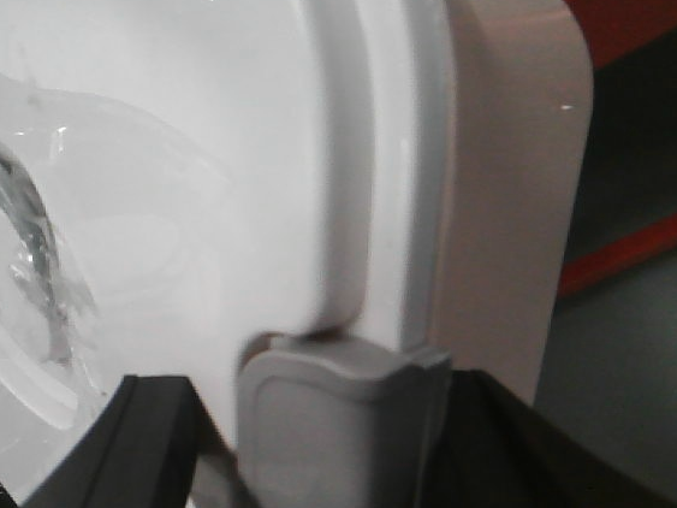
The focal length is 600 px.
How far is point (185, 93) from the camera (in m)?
0.09
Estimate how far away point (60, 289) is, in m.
0.15
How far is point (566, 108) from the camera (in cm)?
10.5
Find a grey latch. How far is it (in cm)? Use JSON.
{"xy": [340, 415], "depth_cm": 8.3}
